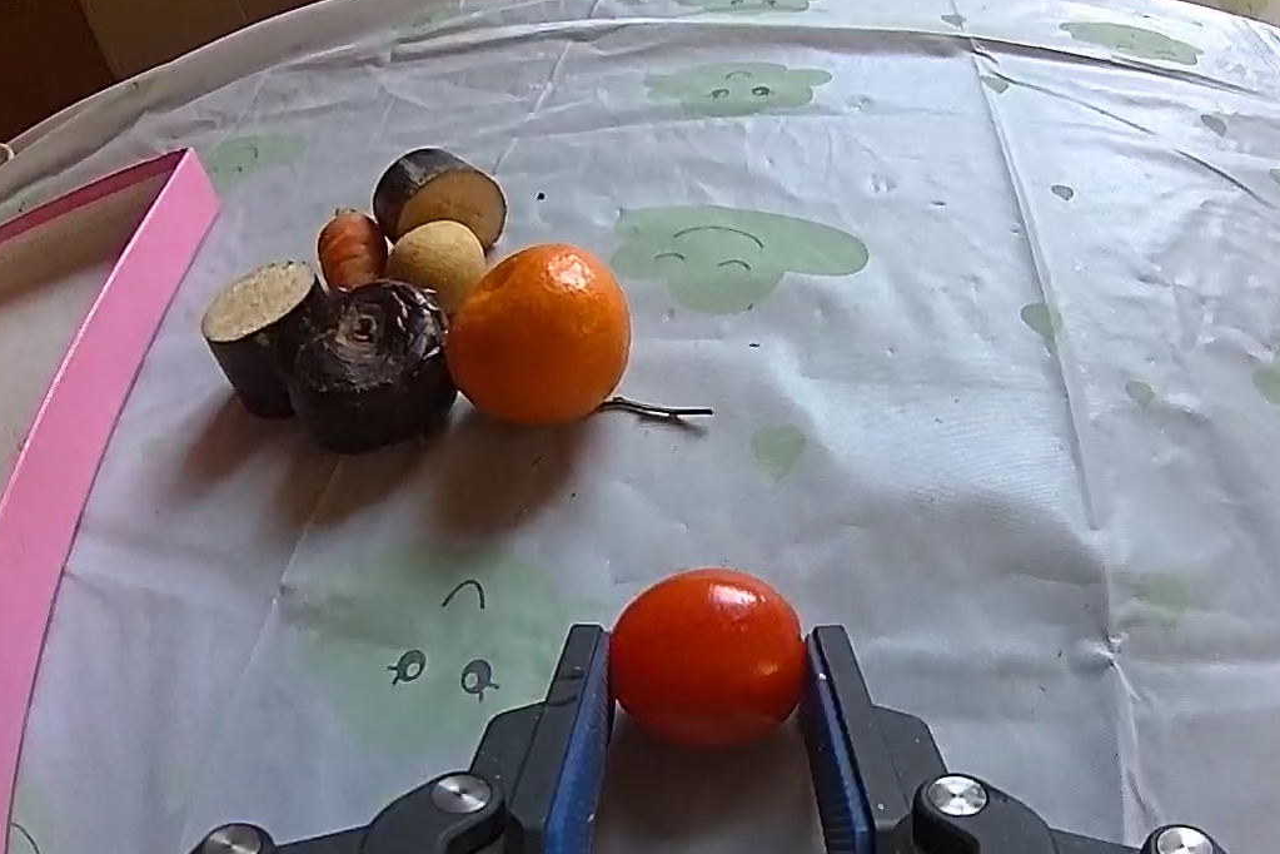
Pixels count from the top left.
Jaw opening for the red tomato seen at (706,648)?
Approx. 30 millimetres
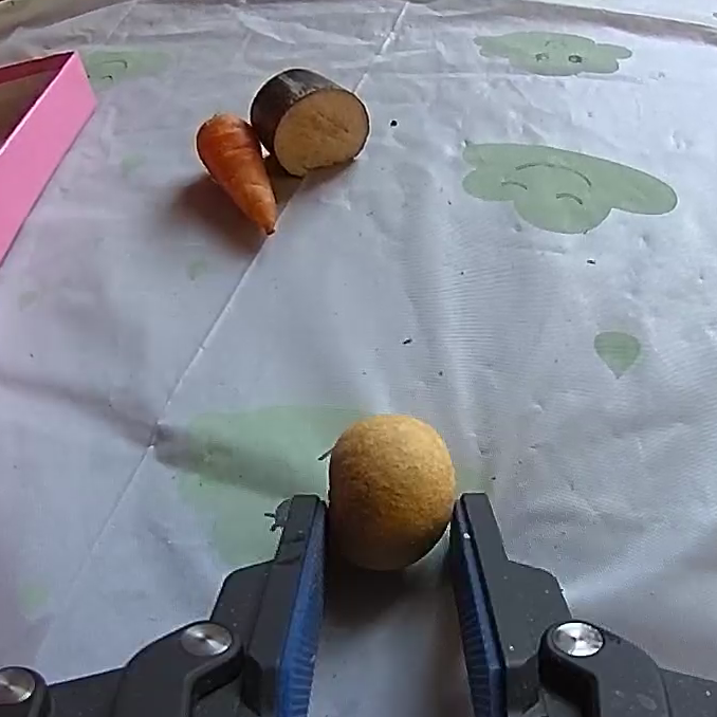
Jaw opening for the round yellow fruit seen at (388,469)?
Approx. 22 millimetres
